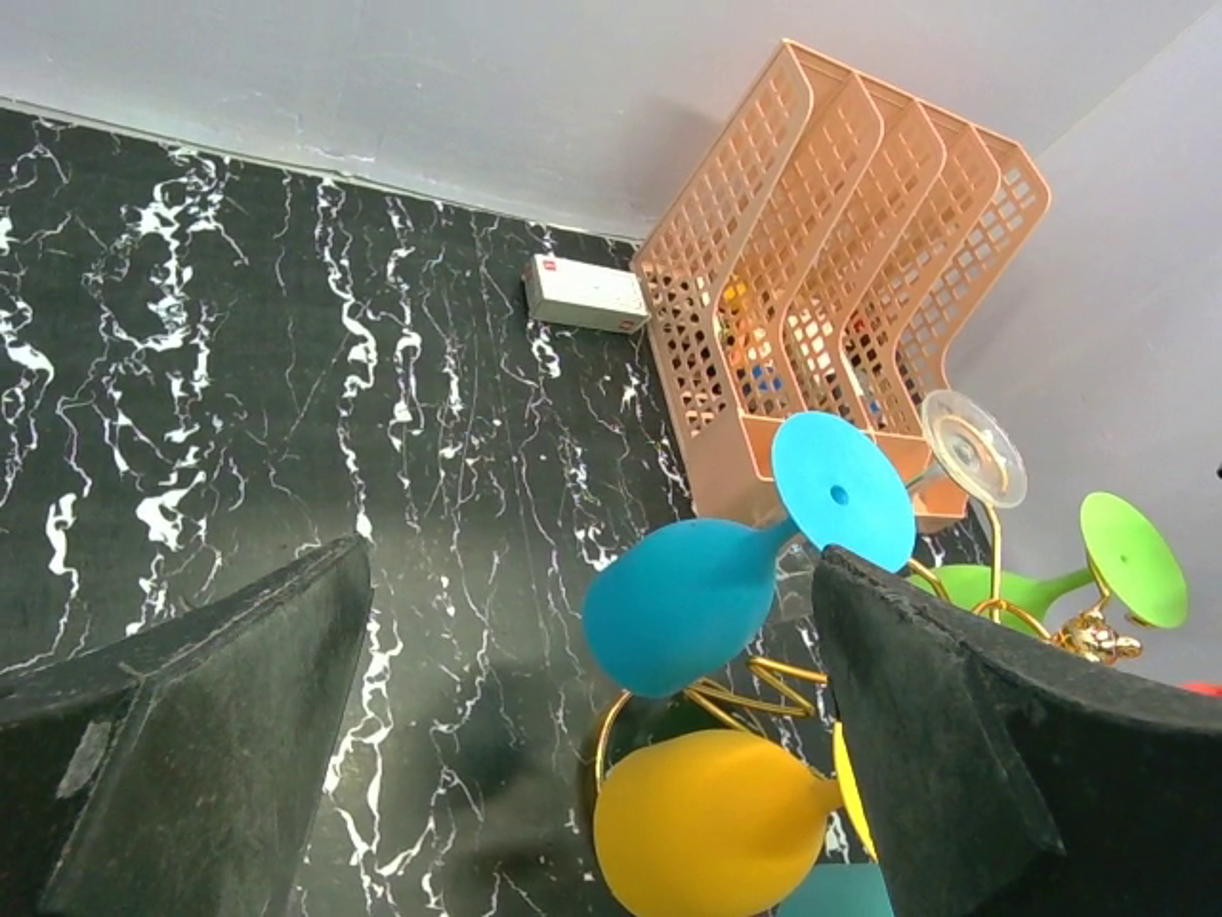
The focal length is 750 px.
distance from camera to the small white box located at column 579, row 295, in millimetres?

The depth is 705 mm.

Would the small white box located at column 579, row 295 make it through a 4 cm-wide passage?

no

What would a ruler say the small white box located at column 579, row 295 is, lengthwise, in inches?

Looks like 4.7 in.

